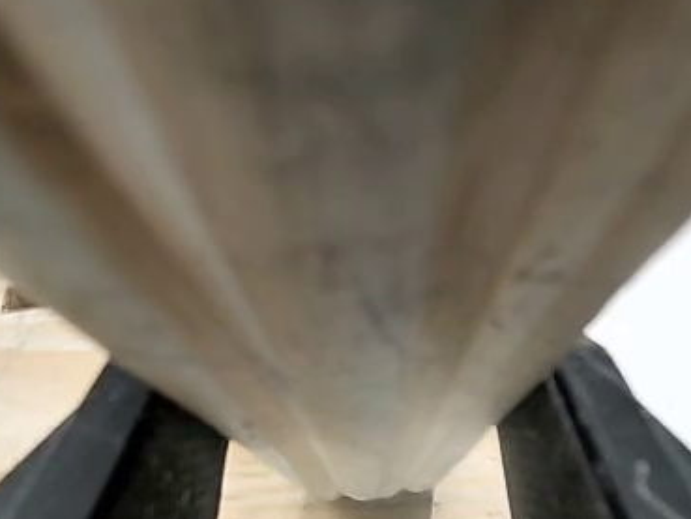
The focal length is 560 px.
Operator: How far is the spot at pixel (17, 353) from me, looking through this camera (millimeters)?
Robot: Its depth is about 156 mm.
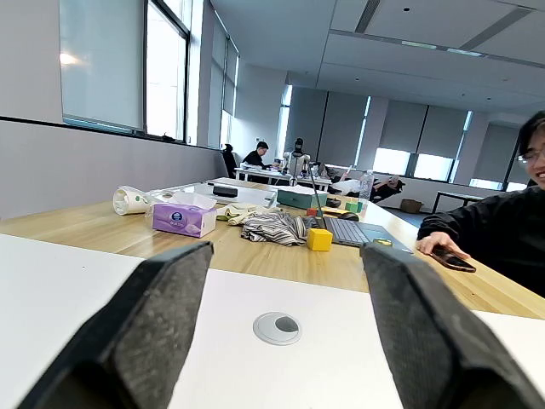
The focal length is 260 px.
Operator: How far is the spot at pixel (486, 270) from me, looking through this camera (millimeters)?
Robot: Its depth is about 659 mm.
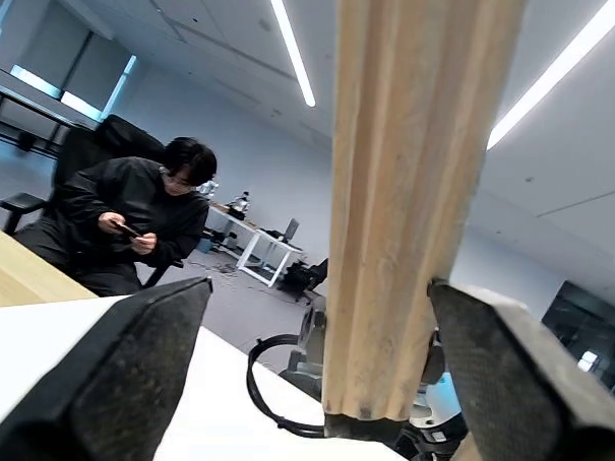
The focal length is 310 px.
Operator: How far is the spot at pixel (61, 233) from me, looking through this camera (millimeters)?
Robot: Its depth is about 1082 mm.
